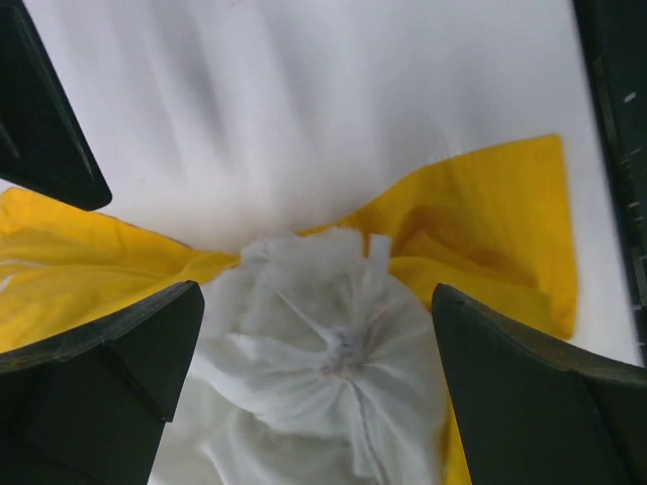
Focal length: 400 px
**Question:** Estimate depth: the point at (511, 197). (Unit: inches) Number only.
**Answer:** 9.6

**Question:** How far away from the viewer does the point at (344, 113) sit, in inches? Number only.
**Answer:** 11.2

**Question:** Say how far the point at (344, 113) is from the point at (590, 248). (Unit: inches) Number only.
**Answer:** 7.1

**Question:** Between the point at (590, 248) and the point at (204, 135), which is further from where the shot was taken?
**Answer:** point at (204, 135)

**Question:** Which one's further back, the point at (467, 406) or the point at (101, 466)?
**Answer:** point at (467, 406)

**Question:** Depth of the point at (535, 381) from the viewer, in inches? Number only.
**Answer:** 3.0

